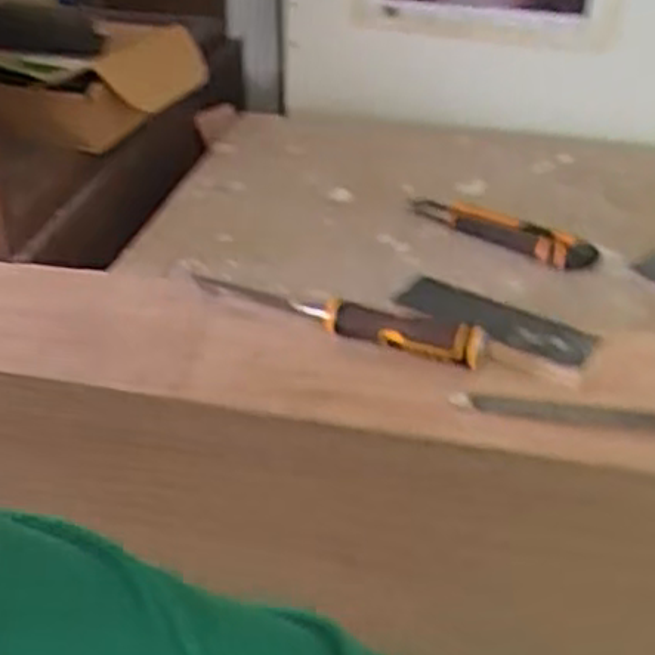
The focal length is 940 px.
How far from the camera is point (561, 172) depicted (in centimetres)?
109.2

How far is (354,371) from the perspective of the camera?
2.485 feet

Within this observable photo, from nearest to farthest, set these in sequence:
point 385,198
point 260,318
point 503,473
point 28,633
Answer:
point 28,633
point 503,473
point 260,318
point 385,198

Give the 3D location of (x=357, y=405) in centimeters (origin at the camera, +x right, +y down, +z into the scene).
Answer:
(2.3, 6.2, 73.5)

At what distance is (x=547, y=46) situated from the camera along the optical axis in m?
1.185

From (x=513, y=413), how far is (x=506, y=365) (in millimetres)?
52

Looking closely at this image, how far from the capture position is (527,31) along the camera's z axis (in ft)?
3.870

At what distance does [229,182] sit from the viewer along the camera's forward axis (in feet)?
3.574

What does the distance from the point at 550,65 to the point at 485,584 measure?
0.830 meters

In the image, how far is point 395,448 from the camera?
2.051ft

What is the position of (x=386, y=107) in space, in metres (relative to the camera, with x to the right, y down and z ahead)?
(0.080, -0.295, 1.311)

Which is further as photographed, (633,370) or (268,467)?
(633,370)

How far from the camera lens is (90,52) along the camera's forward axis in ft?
3.431

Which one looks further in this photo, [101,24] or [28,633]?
[101,24]

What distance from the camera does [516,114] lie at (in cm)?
128.5

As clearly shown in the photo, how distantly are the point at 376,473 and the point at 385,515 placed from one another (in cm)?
3.1

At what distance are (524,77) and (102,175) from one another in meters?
0.545

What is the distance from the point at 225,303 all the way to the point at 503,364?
24.7cm

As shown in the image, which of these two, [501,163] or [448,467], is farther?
[501,163]

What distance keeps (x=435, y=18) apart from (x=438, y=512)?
77.8cm

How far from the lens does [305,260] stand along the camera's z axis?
3.050ft

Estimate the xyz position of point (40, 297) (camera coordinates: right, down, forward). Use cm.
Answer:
(-26.1, -2.5, 85.8)

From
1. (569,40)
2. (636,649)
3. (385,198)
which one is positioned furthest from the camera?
(569,40)
